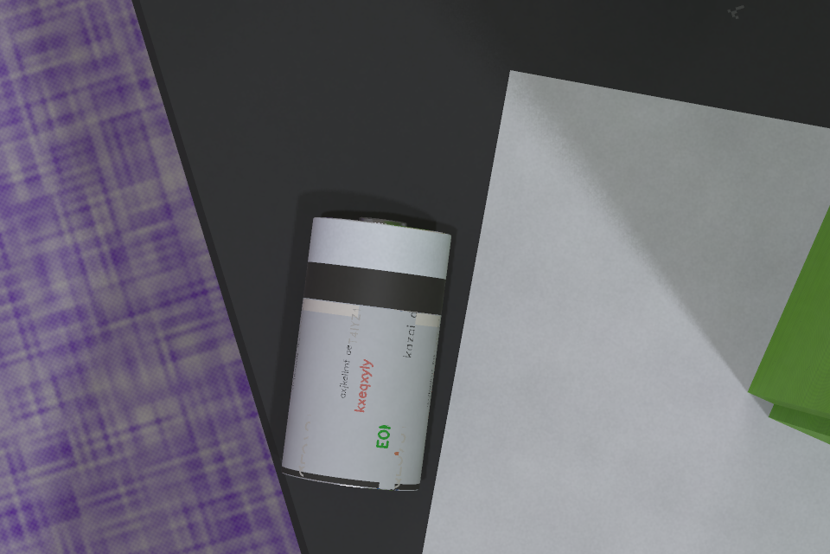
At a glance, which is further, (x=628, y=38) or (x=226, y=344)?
(x=226, y=344)

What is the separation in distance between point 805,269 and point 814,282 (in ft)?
0.072

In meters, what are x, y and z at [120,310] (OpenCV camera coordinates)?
(-0.156, 0.018, 1.291)

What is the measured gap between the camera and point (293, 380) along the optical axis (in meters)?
0.572

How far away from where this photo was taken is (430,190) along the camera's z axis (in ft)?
1.944

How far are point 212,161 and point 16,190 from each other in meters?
0.718

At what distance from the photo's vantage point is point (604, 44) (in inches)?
23.35

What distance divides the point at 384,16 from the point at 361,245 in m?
0.066

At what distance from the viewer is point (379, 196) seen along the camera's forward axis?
0.593 metres

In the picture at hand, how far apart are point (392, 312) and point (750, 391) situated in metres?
0.092

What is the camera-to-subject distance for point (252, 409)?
1.290m

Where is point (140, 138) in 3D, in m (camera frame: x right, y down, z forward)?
(-0.146, -0.073, 1.292)

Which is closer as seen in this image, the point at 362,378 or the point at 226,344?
the point at 362,378

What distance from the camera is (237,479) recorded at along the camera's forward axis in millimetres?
1290

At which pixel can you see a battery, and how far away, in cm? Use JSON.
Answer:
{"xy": [366, 353], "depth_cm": 55.9}

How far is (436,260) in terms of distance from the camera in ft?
1.859

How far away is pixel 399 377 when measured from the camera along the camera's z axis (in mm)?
562
